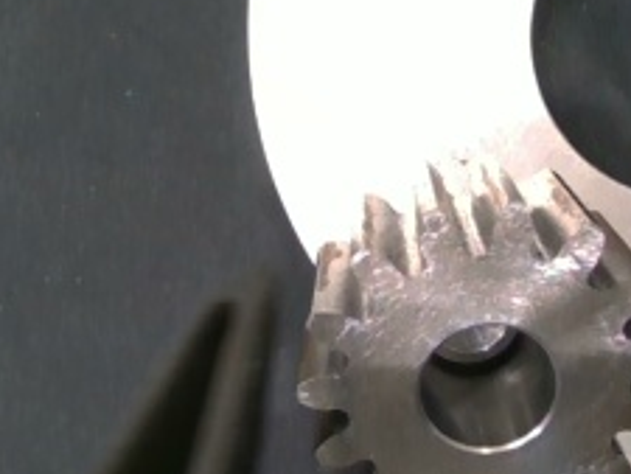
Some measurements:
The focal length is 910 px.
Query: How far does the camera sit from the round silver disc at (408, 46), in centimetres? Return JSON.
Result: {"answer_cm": 14.2}
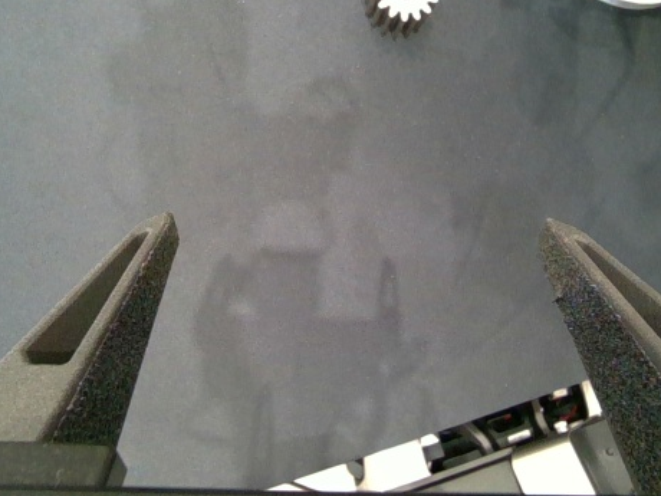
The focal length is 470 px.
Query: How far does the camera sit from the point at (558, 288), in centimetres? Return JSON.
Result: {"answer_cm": 11.7}
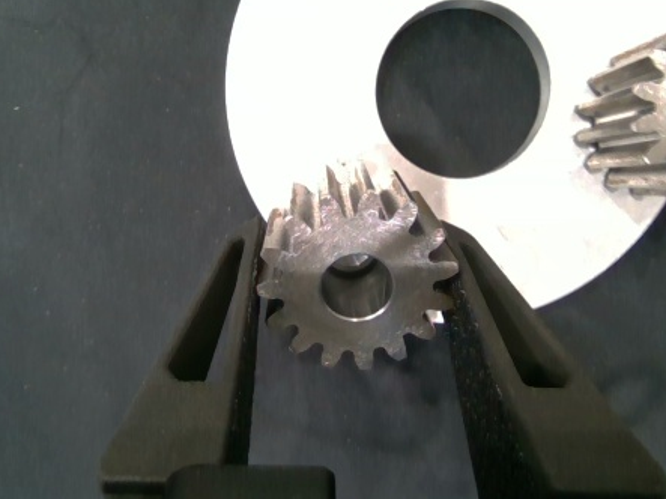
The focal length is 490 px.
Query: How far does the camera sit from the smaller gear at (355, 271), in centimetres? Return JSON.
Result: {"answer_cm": 11.7}
